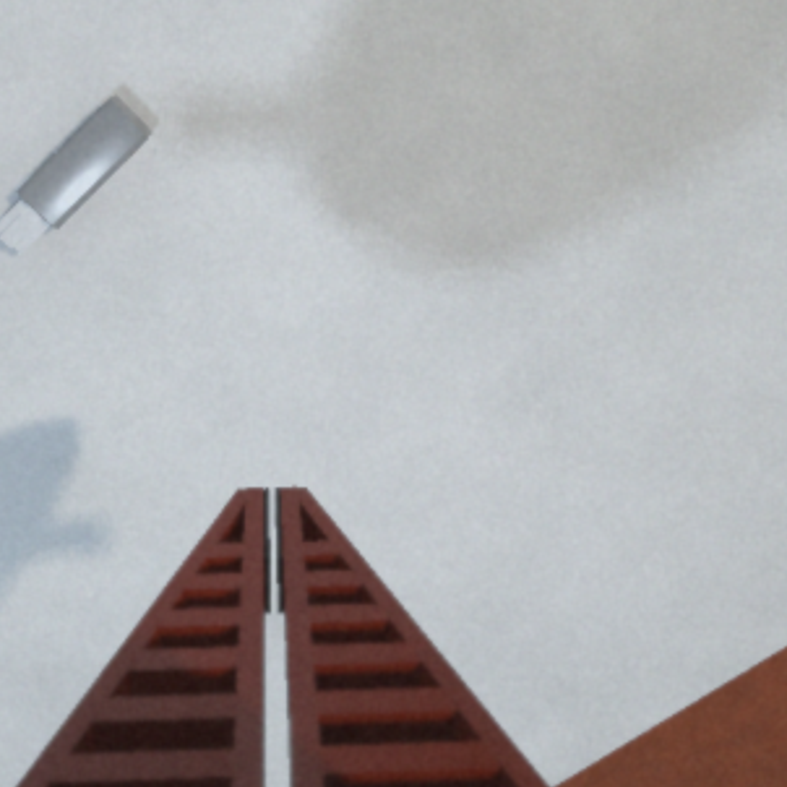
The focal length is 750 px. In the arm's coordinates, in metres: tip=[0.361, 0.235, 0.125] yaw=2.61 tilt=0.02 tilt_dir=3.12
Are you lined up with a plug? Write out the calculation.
Plug: at (74, 173)
Going straight down, the gripper lands at: (261, 293)
Gap right in the image ≈ -0.056 m
Gap up in the image ≈ 0.045 m
Image right, in the arm's axes = (cos(yaw), sin(yaw)) = (cos(2.61), sin(2.61)) = (-0.862, 0.507)
Image up, in the arm's axes = (-sin(yaw), cos(yaw)) = (-0.507, -0.862)
Move = gap right · image right + gap up · image up = -0.056 · (-0.862, 0.507) + 0.045 · (-0.507, -0.862) = (0.025, -0.067) m
Target = tip + move = (0.361, 0.235) + (0.025, -0.067) = (0.386, 0.168) m
Length of the move = √(0.025² + (-0.067)²) = 0.072 m
Lined up (within 0.02 m)? 0.072 ≥ 0.02, so no
